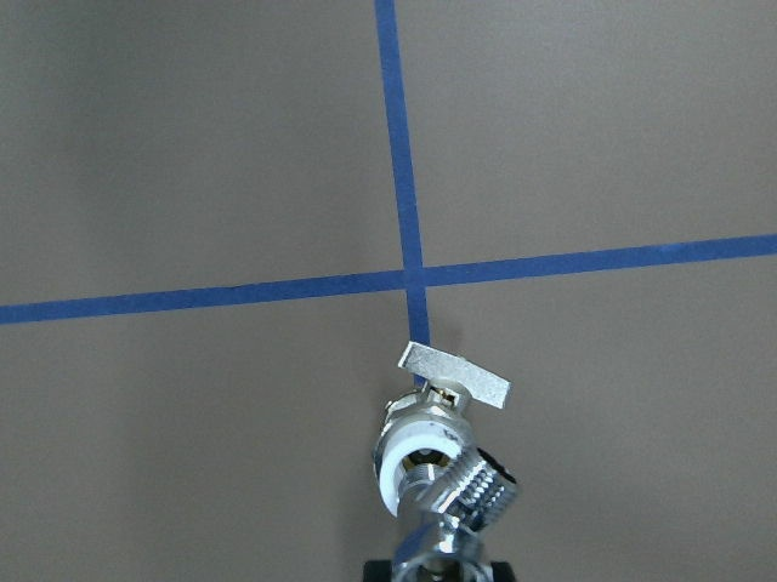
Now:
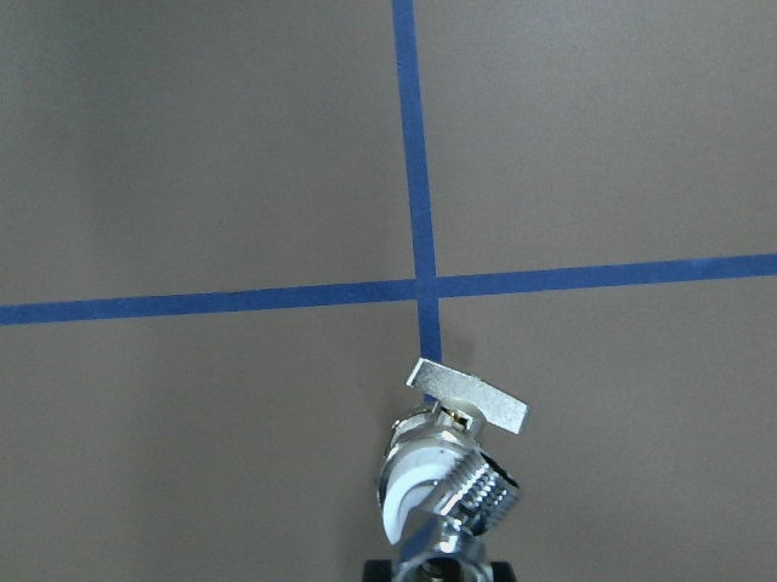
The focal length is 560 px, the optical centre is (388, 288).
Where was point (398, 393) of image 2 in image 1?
[390, 376]
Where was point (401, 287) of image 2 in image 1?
[390, 278]
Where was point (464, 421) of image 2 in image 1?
[452, 398]
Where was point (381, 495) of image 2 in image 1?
[377, 466]
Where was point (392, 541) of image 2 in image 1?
[390, 508]
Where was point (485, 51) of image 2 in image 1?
[463, 54]
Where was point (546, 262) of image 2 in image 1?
[526, 251]
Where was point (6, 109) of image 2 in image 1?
[12, 118]
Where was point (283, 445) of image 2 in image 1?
[282, 429]
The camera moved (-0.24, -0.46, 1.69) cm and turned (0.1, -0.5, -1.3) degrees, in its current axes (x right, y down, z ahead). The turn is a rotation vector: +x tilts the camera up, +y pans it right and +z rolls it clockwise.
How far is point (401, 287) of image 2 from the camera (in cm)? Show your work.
Match in image 1: (390, 278)
Lens distortion: small
With the camera's turn undone = (390, 278) rotated by (-0.1, 0.5, 1.3) degrees = (395, 279)
Disparity in y = 279 - 287 = -8 px, too small to triangulate
Estimated depth ≈ 26.9 cm
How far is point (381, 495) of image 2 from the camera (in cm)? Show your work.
Match in image 1: (377, 466)
Lens distortion: small
With the camera's turn undone = (377, 466) rotated by (-0.1, 0.5, 1.3) degrees = (378, 467)
Disparity in y = 467 - 495 = -28 px
Pixels from centre = 467 - 288 = 179 px
Depth = (focal length × move down - pixels from centre × move ahead) / disparity = (560 × (-0.46) - 179 × 1.69) / (-28) = (-257.6 - 302.51) / (-28) = -560.11 / (-28) = 20.0 cm
